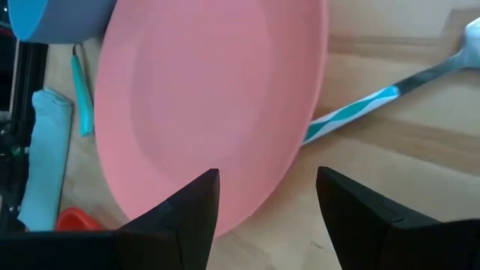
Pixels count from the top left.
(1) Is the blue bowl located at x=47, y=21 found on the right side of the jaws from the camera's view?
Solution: no
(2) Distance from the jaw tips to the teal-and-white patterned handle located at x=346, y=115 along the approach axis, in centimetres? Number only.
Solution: 2.8
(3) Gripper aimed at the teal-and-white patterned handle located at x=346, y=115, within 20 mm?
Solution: no
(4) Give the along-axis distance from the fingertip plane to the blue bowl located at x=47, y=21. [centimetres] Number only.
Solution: 16.4
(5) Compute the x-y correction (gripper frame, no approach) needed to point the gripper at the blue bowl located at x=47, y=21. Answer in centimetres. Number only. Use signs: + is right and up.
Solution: -20.3, 7.7
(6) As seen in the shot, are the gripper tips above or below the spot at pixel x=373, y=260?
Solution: above
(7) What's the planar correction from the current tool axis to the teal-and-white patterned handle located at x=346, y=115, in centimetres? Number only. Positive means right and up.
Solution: 4.3, 2.1
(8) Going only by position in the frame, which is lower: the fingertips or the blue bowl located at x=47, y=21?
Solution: the fingertips
